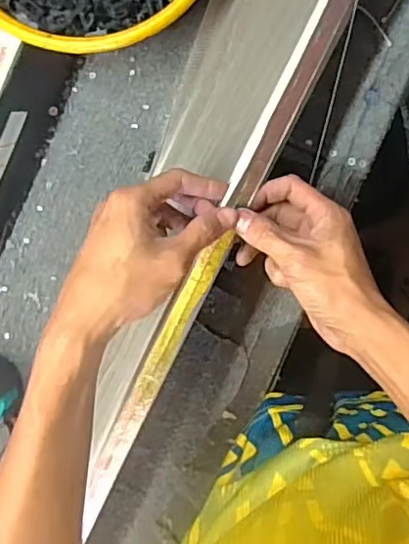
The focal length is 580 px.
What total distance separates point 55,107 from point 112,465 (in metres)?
0.32

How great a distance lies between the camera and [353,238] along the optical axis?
0.42m

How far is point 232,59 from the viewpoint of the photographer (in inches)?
19.77

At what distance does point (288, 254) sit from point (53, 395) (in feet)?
0.56

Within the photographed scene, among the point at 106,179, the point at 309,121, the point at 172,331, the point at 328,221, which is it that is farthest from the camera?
the point at 106,179

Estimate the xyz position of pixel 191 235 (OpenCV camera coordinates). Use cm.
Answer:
(-0.8, -2.6, 40.3)

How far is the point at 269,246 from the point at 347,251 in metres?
0.06

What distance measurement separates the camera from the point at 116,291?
1.248ft

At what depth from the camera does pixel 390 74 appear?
19.11 inches

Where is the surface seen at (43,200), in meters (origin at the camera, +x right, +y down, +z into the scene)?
(-0.153, -0.072, 0.579)

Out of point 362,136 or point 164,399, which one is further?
point 164,399

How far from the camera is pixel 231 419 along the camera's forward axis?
0.56 meters

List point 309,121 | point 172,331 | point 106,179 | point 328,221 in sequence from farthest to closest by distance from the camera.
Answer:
point 106,179
point 309,121
point 172,331
point 328,221

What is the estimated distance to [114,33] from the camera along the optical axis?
1.541 ft

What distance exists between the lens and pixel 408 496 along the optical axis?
39.6 cm

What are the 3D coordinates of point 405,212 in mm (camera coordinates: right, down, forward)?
(488, -143, 1349)

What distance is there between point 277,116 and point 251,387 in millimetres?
254

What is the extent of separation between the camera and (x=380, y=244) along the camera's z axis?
138.4cm

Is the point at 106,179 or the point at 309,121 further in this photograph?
the point at 106,179

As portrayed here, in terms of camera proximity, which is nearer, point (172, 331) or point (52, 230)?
point (172, 331)

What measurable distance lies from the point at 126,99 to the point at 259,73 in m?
0.14

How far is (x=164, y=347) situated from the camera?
46.9 centimetres

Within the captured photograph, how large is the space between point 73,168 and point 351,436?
348mm
